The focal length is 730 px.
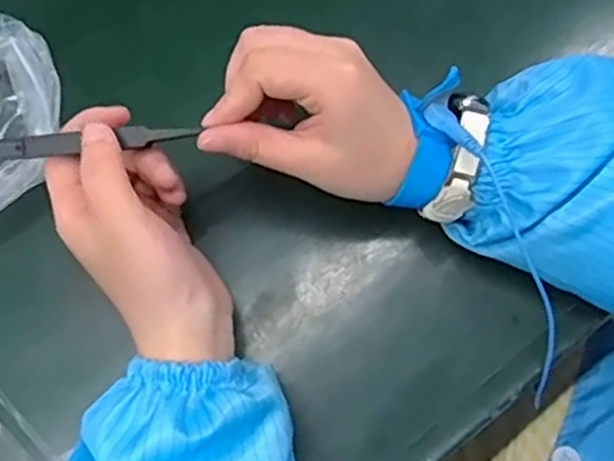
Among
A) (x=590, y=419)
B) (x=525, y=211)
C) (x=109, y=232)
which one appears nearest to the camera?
(x=109, y=232)

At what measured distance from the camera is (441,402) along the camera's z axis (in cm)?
37.0

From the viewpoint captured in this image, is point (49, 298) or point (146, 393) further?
point (49, 298)

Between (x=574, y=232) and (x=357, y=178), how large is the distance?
10.4 centimetres

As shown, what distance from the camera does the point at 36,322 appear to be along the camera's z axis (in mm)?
394

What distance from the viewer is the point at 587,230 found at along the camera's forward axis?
33.6 cm

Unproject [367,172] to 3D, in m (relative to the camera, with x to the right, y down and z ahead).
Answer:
(0.028, -0.027, 0.337)

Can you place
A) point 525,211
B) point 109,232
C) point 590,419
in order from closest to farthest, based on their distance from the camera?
point 109,232, point 525,211, point 590,419

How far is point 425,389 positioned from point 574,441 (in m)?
0.222

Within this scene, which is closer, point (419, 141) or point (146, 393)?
point (146, 393)

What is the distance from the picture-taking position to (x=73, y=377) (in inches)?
15.14

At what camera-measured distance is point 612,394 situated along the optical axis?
555 millimetres

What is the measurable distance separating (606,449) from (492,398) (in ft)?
0.696

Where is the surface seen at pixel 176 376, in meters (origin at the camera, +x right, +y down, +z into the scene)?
(-0.055, 0.062, 0.311)

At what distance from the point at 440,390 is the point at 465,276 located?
6.0cm

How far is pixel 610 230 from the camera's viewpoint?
332mm

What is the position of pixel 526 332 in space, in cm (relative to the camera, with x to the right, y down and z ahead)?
(11.3, 5.2, 37.3)

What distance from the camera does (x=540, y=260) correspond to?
0.350 metres

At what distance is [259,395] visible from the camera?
315mm

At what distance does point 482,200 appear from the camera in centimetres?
34.7

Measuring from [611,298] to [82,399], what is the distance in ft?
0.890

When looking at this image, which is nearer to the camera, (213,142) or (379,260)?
(213,142)

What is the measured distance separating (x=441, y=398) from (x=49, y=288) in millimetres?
219
